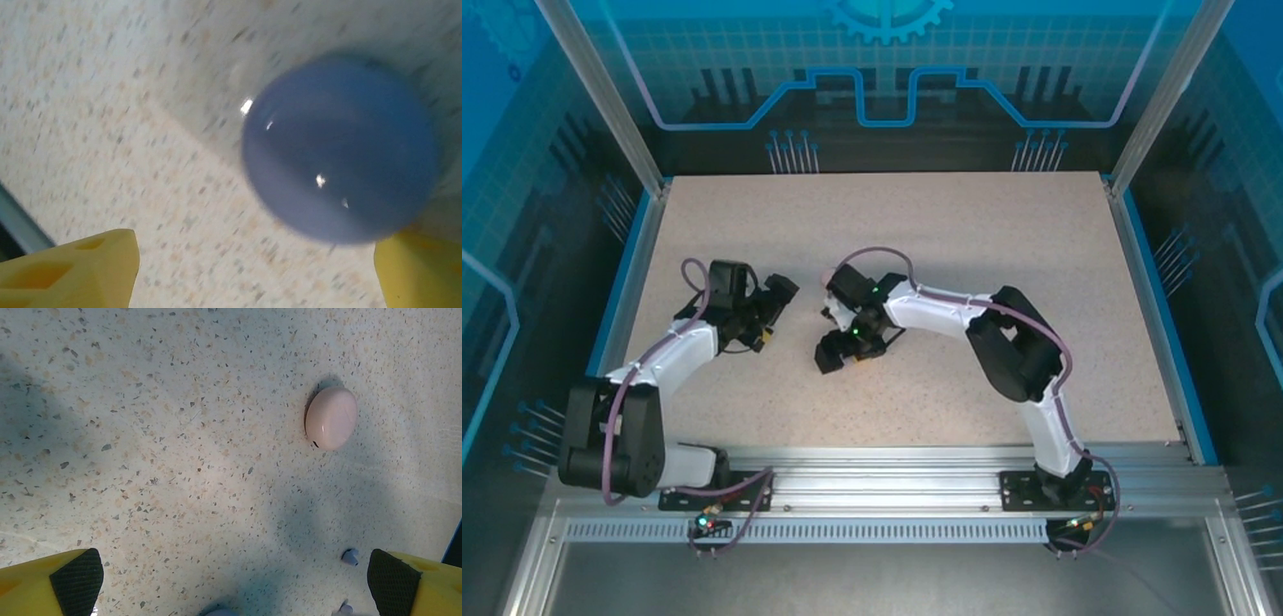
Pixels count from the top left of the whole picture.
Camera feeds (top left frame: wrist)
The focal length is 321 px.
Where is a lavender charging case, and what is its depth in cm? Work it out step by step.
Position in the image: (342, 149)
Opposite edges: (290, 72), (394, 232)
Span in the image = sqrt((394 - 290)^2 + (232 - 72)^2) = 191 px
Actual span: about 5.0 cm
Depth = focal length * actual span / span in the image = 321 * 5.0 / 191 = 8.4 cm
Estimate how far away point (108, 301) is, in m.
0.08
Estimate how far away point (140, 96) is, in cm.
12.8
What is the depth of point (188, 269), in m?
0.15
